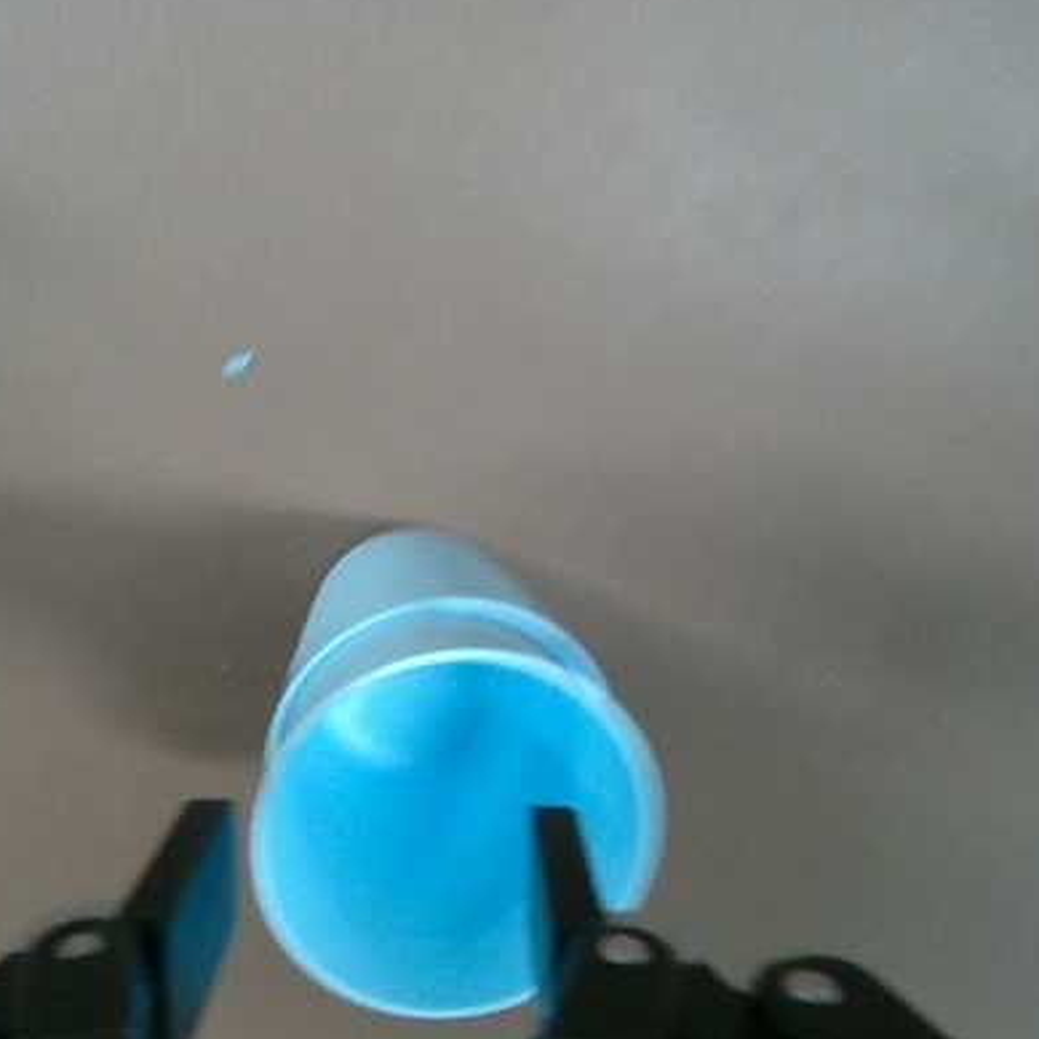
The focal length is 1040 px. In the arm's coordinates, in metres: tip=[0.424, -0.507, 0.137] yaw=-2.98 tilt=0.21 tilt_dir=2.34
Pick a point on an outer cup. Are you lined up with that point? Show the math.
Outer cup: at (396, 580)
Going straight down, the gripper lands at: (346, 597)
Error right in the picture ≈ 0.011 m
Error up in the picture ≈ 0.023 m
Picture right, in the arm's axes = (cos(yaw), sin(yaw)) = (cos(-2.98), sin(-2.98)) = (-0.987, -0.161)
Picture up, in the arm's axes = (-sin(yaw), cos(yaw)) = (0.161, -0.987)
Move = error right × picture right + error up × picture up = 0.011 × (-0.987, -0.161) + 0.023 × (0.161, -0.987) = (-0.007, -0.024) m
New position = tip + move = (0.424, -0.507) + (-0.007, -0.024) = (0.417, -0.531) m
Length of the move = √((-0.007)² + (-0.024)²) = 0.025 m
Lined up (within 0.02 m)? 0.025 ≥ 0.02, so no
